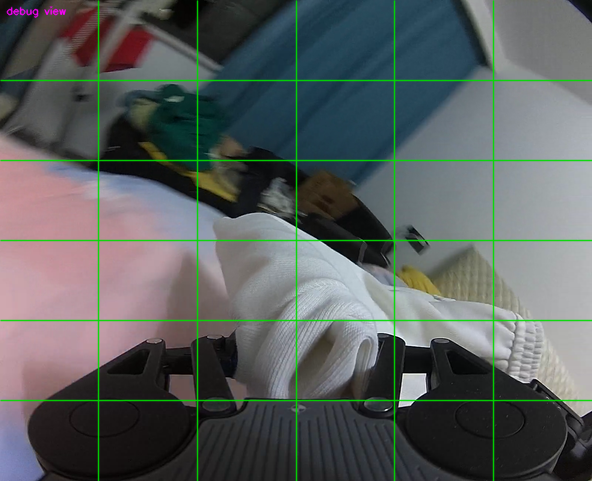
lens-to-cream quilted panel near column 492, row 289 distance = 1.2 m.
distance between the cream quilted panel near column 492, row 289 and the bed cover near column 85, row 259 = 1.6 m.
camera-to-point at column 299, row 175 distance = 1.8 m.
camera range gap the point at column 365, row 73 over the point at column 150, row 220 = 1.1 m.
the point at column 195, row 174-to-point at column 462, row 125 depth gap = 0.5 m.
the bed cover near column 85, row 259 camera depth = 0.3 m.
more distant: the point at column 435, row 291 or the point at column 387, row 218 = The point at column 387, row 218.
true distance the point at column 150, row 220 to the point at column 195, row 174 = 0.8 m.
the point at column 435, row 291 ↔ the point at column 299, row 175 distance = 1.1 m.
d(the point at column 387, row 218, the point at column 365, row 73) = 1.0 m.
